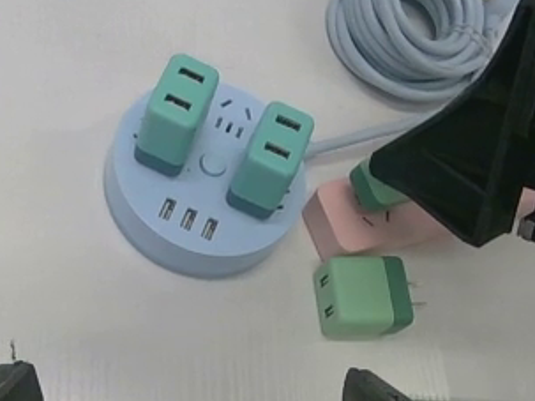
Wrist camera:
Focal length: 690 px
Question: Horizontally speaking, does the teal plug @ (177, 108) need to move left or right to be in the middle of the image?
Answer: right

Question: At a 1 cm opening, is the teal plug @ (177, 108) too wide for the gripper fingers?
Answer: Yes.

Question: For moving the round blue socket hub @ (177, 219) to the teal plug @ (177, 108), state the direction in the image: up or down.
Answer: up

